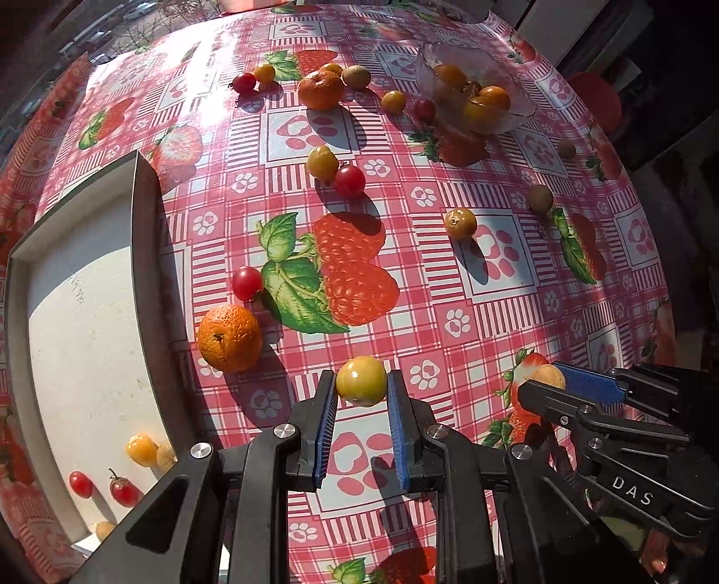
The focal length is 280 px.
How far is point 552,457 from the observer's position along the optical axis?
6.58 inches

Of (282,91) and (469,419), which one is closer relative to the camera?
(469,419)

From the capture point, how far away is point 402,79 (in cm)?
21.8

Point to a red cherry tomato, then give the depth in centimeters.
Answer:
[247,283], 14.3 centimeters

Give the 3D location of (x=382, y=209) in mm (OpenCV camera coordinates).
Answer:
(14, -66, 181)

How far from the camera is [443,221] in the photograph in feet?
0.612

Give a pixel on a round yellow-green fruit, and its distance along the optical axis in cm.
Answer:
(361, 381), 10.8 cm

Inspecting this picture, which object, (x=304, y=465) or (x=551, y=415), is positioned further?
(x=551, y=415)

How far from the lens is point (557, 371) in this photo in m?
0.134

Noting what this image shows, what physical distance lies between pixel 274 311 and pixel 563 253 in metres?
0.247

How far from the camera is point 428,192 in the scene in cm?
18.9

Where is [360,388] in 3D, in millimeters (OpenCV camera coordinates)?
(-1, 33, 108)

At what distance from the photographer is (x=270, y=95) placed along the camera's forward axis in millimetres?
190

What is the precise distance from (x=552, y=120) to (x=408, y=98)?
0.732ft

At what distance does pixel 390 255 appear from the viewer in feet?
0.574

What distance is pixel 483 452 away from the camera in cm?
7.0

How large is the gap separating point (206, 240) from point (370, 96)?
194 mm

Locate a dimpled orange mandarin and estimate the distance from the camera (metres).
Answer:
(230, 338), 0.124 metres

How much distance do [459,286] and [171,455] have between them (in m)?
0.206

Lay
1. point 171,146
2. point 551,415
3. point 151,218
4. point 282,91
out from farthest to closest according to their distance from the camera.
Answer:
point 282,91 > point 171,146 > point 151,218 > point 551,415
